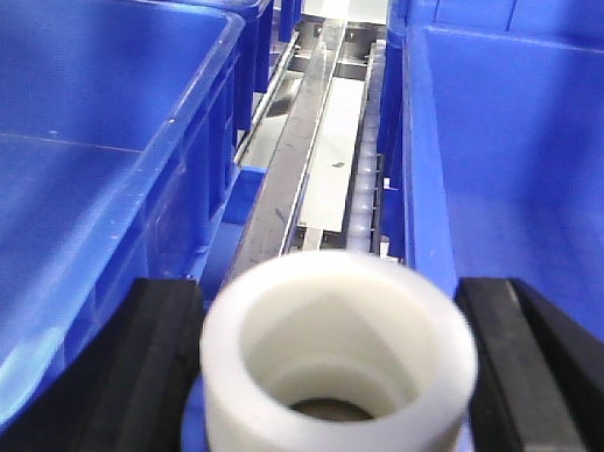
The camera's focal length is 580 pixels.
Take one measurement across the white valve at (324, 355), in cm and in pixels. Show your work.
Actual size ~ 4.3 cm
Edges: (201, 355), (476, 355)
Size in the image = 476 - 201 = 275 px
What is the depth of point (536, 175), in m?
0.549
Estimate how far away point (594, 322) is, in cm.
45.2
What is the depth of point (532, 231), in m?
0.534
